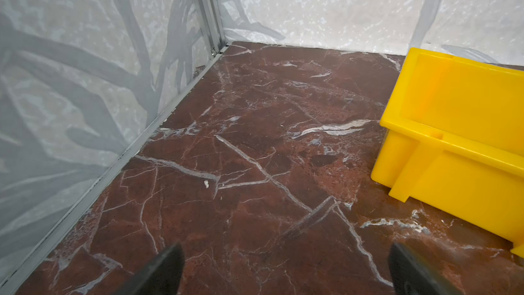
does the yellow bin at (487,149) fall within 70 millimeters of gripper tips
nope
